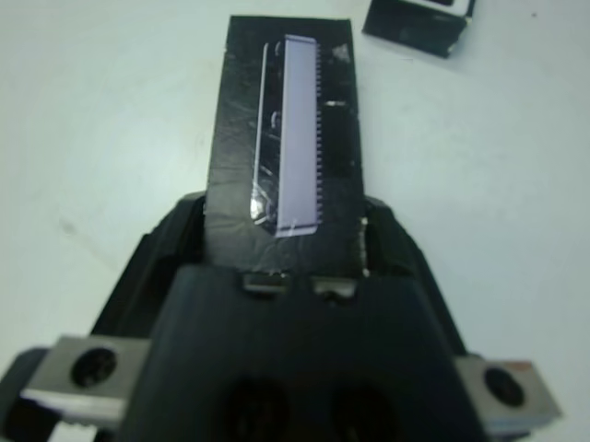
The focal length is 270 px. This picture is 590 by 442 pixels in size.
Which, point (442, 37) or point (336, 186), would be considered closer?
point (336, 186)

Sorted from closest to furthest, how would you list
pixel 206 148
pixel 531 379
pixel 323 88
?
1. pixel 531 379
2. pixel 323 88
3. pixel 206 148

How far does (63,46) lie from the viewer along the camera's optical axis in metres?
0.150

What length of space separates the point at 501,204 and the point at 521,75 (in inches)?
3.30

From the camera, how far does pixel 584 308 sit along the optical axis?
10.9 cm

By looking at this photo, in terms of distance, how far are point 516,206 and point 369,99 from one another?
3.37 inches

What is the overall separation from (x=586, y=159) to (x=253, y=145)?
0.544ft

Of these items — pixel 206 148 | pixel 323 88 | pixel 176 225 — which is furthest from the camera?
pixel 206 148

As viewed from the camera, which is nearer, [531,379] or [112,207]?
[531,379]

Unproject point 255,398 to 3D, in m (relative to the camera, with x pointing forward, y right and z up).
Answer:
(0.040, -0.004, -0.026)

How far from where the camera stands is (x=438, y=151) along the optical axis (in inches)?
5.16

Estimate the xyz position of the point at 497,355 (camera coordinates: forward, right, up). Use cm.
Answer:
(10.4, 8.4, -5.2)

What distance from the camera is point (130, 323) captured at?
6.0 cm

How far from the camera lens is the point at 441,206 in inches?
4.82

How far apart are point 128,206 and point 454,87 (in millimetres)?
174

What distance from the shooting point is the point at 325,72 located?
0.363ft

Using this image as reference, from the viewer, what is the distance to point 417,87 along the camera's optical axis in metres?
0.143

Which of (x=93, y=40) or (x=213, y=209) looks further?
(x=93, y=40)

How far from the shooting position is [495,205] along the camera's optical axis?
0.122 meters

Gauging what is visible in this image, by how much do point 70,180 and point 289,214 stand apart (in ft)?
0.349

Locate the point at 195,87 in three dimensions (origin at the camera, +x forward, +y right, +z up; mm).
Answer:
(142, -45, 71)

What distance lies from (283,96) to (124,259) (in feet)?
0.308

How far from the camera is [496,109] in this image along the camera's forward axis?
139 millimetres
